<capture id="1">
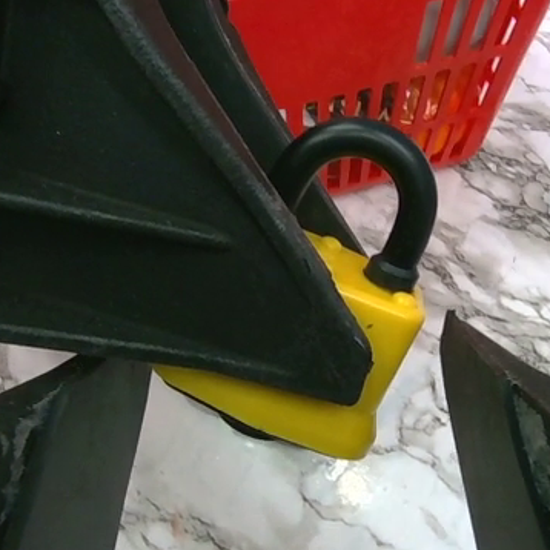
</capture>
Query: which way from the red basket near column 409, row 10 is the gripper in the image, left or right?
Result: left
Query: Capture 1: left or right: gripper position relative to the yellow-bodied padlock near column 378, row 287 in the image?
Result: left
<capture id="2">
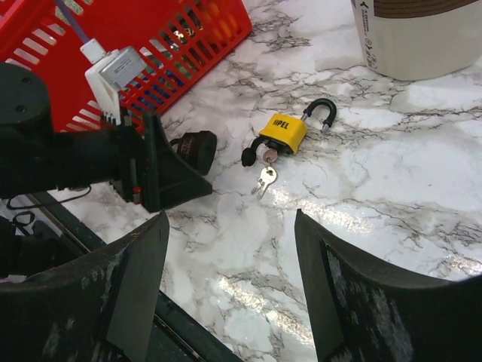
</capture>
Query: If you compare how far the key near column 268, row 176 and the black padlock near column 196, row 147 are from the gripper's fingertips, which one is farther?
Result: black padlock
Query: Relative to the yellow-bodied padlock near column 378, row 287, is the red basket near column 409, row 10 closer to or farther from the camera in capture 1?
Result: farther
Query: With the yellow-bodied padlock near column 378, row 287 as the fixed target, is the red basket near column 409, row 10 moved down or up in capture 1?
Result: down
